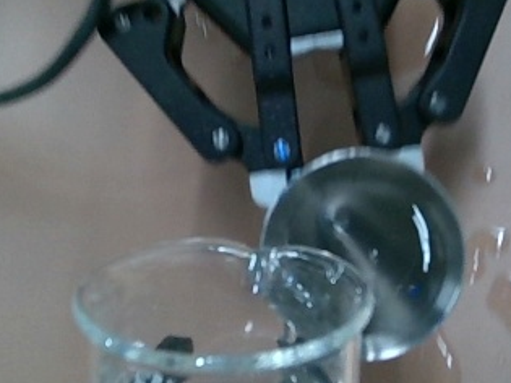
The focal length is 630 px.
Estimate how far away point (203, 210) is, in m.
0.316
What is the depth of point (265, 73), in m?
0.177
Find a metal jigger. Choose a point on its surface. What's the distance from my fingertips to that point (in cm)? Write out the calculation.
Where the fingertips would meet: at (238, 367), depth ≈ 16.4 cm
Metal jigger: at (360, 205), depth ≈ 15.5 cm
Forward = object depth − fingertip depth = 15.5 − 16.4 = -0.9 cm
Right of the fingertips ≈ 3.1 cm
Down from the fingertips ≈ -4.3 cm
Distance = √(forward² + right² + down²) = √((-0.9)² + 3.1² + (-4.3)²) = 5.4 cm
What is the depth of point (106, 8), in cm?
20.7
